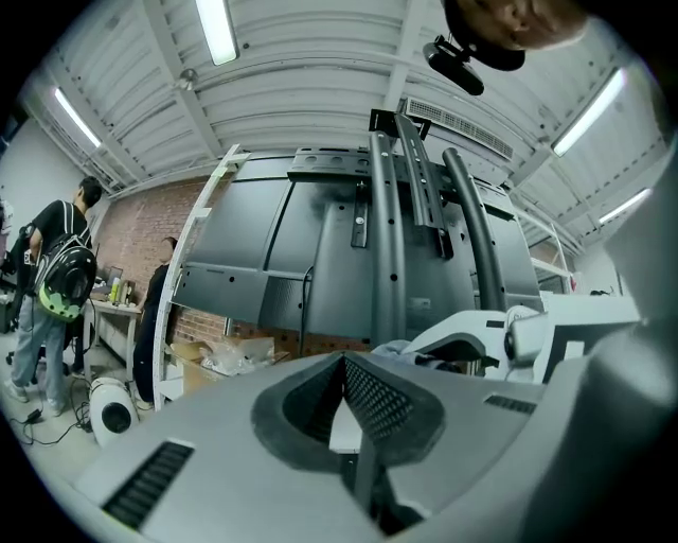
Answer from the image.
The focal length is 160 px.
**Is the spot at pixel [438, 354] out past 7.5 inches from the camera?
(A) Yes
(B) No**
(B) No

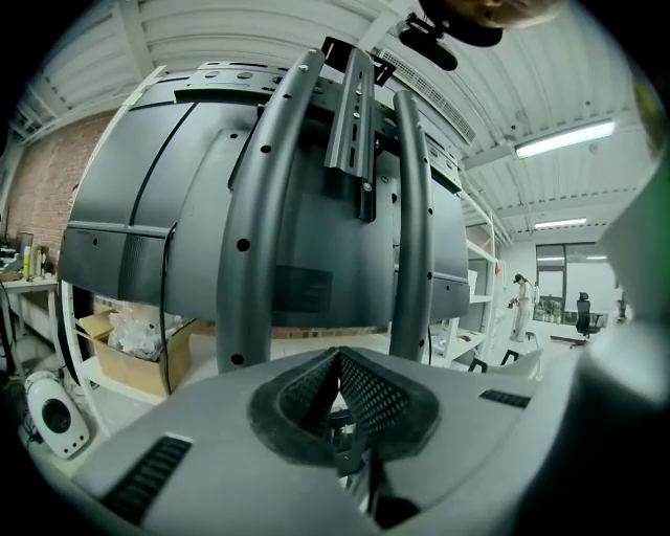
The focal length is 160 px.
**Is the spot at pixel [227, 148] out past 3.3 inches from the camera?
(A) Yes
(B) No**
(A) Yes

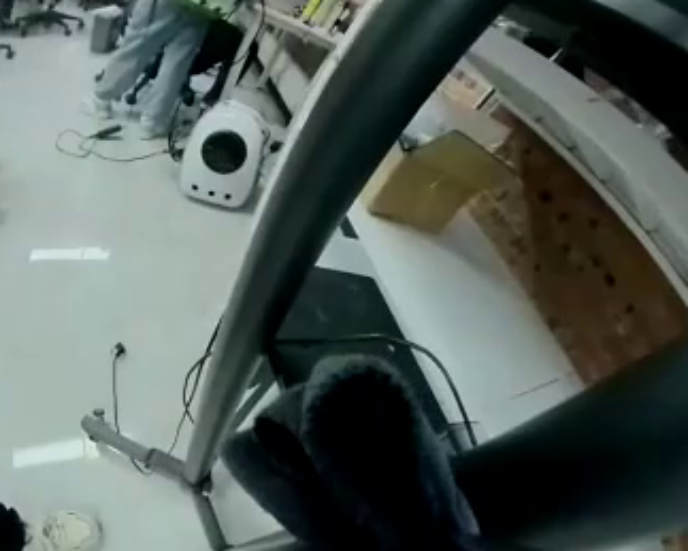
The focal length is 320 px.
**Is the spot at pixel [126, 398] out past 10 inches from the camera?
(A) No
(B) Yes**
(B) Yes

